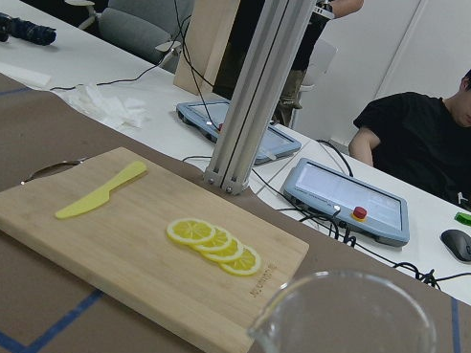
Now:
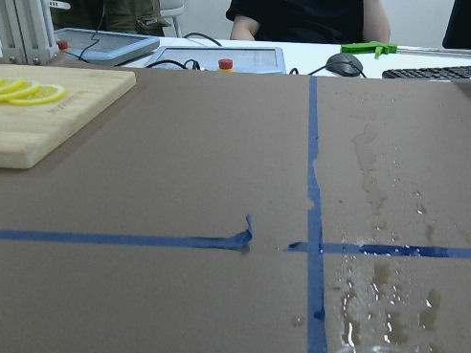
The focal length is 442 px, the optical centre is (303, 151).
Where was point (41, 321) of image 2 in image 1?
out of view
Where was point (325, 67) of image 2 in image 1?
[441, 237]
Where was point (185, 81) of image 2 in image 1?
[344, 264]
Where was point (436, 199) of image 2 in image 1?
out of view
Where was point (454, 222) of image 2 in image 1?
out of view
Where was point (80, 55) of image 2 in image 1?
hidden
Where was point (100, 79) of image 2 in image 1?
[284, 249]
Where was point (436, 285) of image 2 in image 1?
out of view
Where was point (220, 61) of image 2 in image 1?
[356, 209]
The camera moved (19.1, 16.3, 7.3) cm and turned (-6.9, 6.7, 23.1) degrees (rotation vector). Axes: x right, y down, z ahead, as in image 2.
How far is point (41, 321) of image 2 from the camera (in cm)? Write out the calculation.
Same point in image 1: out of view, so can't triangulate
Depth by eye ≈ 23.1 cm
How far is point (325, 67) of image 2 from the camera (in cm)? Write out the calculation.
Same point in image 1: (441, 237)
Lens distortion: small
Without the rotation = (441, 237) rotated by (6.9, -6.7, -23.1) degrees = (398, 134)
Disparity in x = 398 - 325 = 73 px
Pixels from centre = 398 - 303 = 95 px
Depth = (focal length * move right - pixels from centre * move ahead) / disparity = (442 * 19.1 - 95 * 7.3) / 73 = (8442.2 - 693.5) / 73 = 7748.7 / 73 = 106.1 cm
